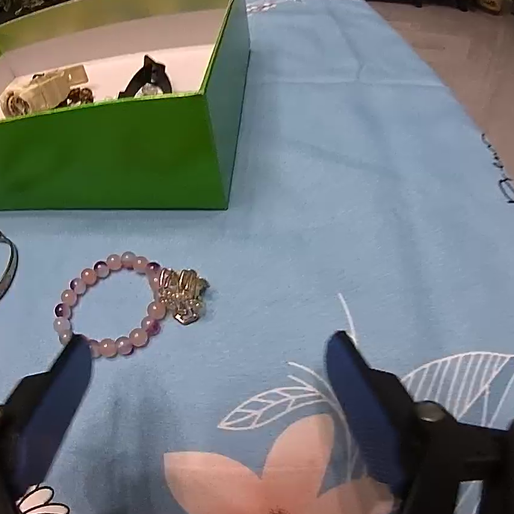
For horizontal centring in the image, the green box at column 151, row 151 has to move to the right.
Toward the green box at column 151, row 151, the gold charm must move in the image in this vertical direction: up.
